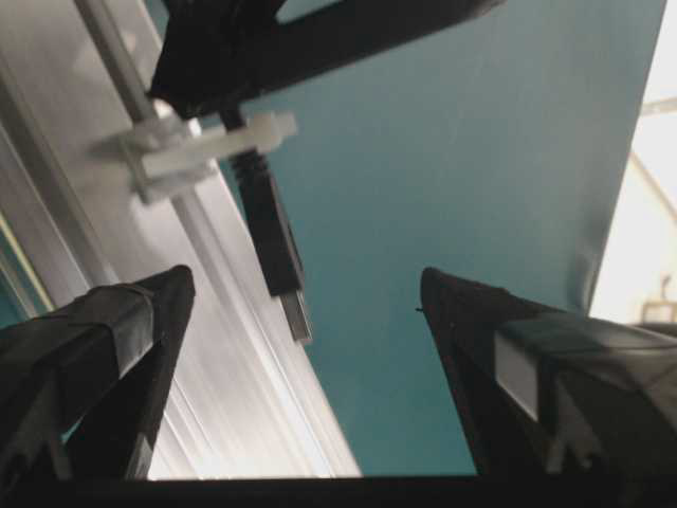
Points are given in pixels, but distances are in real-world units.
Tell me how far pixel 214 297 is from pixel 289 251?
1.57 inches

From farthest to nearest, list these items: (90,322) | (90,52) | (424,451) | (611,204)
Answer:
(611,204)
(424,451)
(90,52)
(90,322)

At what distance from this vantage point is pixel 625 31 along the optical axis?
0.411 metres

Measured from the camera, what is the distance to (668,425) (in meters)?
0.074

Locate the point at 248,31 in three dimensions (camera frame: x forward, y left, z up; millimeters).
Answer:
(136, 16, 44)

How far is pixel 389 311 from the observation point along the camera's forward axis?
27.1 cm

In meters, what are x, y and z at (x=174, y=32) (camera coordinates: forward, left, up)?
(0.141, 0.032, 0.045)

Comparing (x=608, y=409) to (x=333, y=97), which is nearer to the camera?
(x=608, y=409)

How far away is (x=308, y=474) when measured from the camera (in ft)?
0.682

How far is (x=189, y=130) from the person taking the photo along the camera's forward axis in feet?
0.597

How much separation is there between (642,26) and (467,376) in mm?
374

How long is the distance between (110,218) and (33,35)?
0.047m

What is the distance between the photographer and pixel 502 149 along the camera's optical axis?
0.325 m

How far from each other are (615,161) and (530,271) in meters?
0.111

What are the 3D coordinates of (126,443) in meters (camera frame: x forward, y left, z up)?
(0.123, 0.037, -0.036)

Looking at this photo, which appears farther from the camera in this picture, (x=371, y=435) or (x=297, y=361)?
(x=371, y=435)

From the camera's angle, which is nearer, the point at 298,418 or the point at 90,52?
the point at 90,52

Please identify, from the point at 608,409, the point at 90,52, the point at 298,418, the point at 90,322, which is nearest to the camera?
the point at 608,409

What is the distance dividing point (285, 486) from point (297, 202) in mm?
178

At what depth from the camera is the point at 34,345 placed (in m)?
0.096

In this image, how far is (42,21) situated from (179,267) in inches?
2.69

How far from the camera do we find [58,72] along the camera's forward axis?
0.539 feet

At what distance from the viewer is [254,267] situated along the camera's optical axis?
0.198 meters
